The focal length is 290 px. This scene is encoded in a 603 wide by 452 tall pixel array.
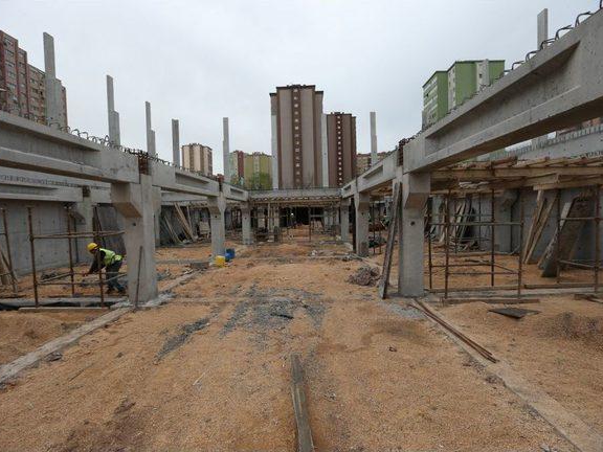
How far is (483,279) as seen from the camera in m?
10.9

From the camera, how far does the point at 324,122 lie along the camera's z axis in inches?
1166

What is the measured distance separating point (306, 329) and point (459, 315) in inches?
145

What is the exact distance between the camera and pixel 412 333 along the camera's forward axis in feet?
20.1

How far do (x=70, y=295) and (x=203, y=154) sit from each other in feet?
204

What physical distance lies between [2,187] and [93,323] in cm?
1016

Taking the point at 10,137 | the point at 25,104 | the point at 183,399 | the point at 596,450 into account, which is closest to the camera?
the point at 596,450

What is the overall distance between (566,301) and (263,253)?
47.9 feet

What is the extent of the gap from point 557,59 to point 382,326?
210 inches

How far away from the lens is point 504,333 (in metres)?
5.96

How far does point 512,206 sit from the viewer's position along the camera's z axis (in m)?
16.0

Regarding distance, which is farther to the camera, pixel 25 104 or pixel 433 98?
pixel 433 98

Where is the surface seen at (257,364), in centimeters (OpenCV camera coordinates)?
(-75, 235, 498)

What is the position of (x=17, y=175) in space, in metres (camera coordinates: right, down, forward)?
(-12.59, -2.26, 13.03)

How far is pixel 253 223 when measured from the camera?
132 feet

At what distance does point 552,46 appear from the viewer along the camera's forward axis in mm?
3532

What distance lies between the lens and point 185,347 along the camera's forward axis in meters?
5.73

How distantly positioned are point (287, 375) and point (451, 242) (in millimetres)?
17344

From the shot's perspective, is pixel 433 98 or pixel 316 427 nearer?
pixel 316 427

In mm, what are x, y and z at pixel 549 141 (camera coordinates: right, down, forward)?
(11778, -4015, 13888)

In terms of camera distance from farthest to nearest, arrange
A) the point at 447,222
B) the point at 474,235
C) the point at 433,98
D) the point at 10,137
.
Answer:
the point at 433,98
the point at 474,235
the point at 447,222
the point at 10,137

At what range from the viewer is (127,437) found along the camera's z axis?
134 inches

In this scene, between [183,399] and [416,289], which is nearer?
[183,399]
